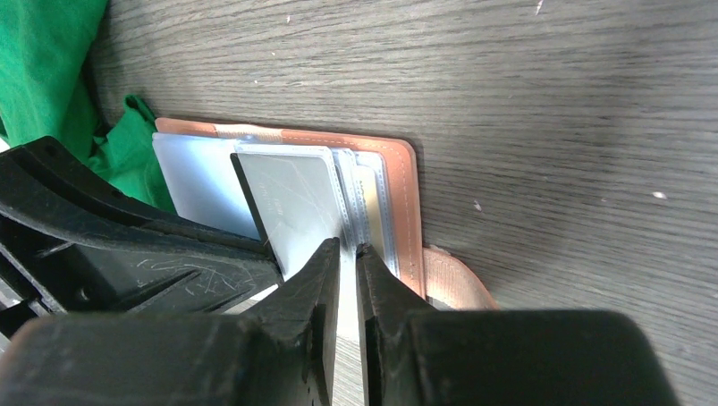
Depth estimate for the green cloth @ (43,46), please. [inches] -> 7.3 in
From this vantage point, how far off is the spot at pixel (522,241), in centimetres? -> 11.5 cm
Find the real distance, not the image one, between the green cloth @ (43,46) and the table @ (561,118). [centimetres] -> 23.1 cm
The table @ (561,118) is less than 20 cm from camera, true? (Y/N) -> Y
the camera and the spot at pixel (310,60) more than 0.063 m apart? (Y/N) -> Y
